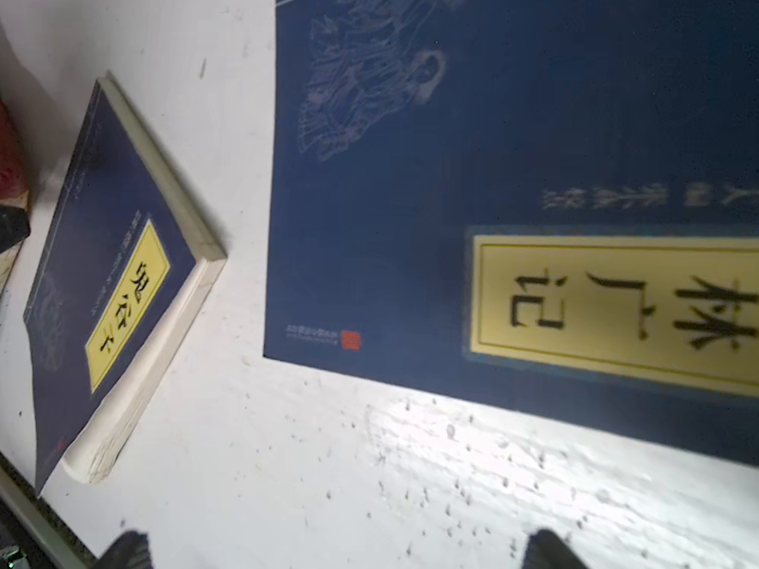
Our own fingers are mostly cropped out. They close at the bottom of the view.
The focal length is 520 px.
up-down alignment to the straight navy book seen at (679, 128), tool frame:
Up 6.3cm.
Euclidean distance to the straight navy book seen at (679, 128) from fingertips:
10.8cm.
